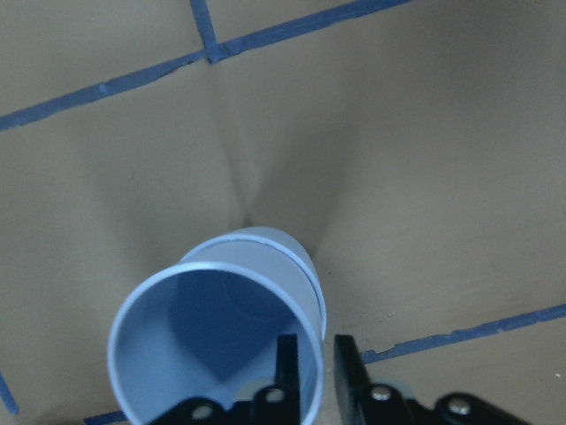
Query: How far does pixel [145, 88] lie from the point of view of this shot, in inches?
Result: 10.7 inches
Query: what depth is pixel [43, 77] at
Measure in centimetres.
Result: 27.4 centimetres
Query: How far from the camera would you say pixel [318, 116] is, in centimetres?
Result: 27.2 centimetres
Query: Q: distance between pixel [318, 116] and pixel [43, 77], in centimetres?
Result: 18.7 centimetres
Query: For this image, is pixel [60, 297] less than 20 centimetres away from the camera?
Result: no
